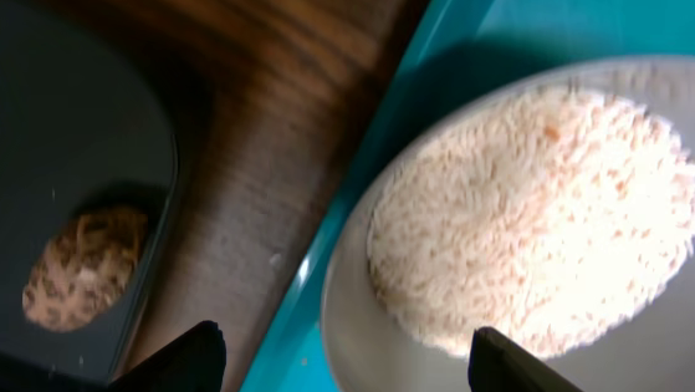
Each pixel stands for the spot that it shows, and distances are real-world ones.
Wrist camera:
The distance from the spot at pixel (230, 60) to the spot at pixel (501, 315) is 4.7 in.
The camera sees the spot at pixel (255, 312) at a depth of 6.2 in.
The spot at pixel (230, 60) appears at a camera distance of 4.8 in.
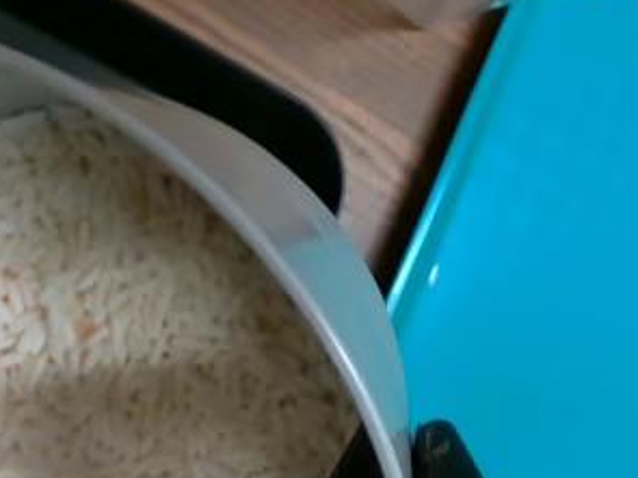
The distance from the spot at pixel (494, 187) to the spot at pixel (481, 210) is 0.4 in.
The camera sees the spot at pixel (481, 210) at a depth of 10.2 in.
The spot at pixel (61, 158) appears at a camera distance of 4.8 in.
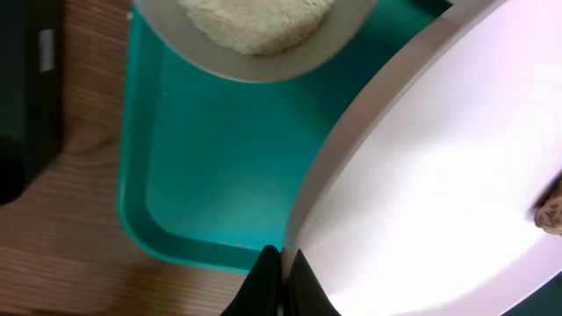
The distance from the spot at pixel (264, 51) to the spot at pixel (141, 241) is 6.4 in.
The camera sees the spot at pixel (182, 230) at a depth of 9.1 in.
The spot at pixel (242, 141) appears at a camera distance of 8.1 in.
